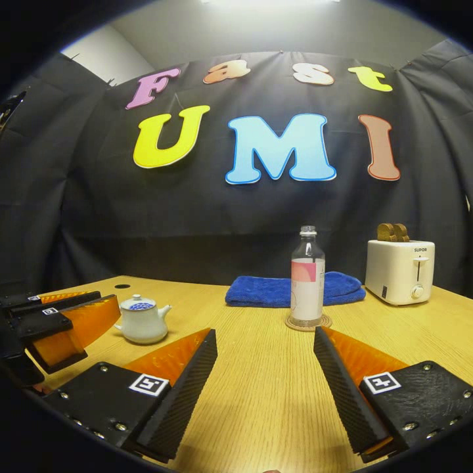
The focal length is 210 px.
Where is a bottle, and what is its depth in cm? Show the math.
Location: (307, 255)
Endpoints: (291, 275), (324, 276)
Size in pixels = sqrt((324 - 291)**2 + (276 - 275)**2) = 33 px
Real size ~ 5.6 cm
Distance = focal length * real size / size in pixels = 210 * 5.6 / 33 = 35.6 cm
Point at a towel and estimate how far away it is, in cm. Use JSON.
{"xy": [255, 291], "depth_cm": 50.0}
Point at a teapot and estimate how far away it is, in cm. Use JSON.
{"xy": [144, 326], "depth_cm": 24.9}
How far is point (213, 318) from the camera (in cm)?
38.2
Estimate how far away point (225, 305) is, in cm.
46.5
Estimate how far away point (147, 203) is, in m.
0.651
